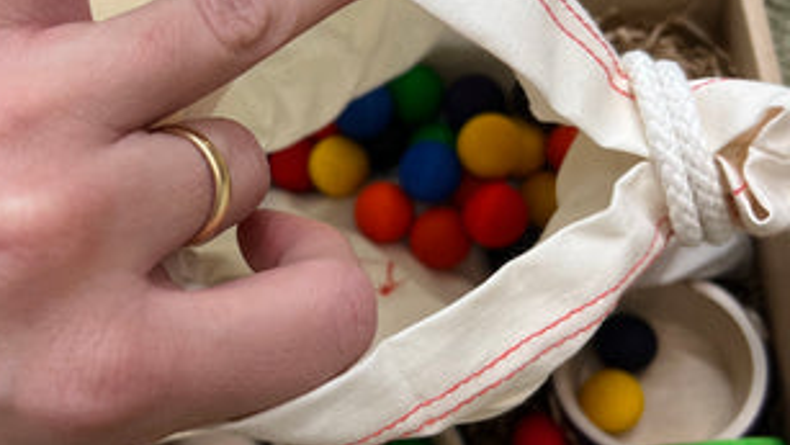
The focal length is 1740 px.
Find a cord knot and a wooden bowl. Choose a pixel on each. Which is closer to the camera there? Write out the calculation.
Cord knot: pixel (680, 150), depth ≈ 42.5 cm
Wooden bowl: pixel (683, 371), depth ≈ 54.4 cm
Depths: 42.5 < 54.4
Answer: cord knot
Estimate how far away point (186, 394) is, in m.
0.39
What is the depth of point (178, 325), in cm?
38.6
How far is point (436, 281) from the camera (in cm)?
54.3
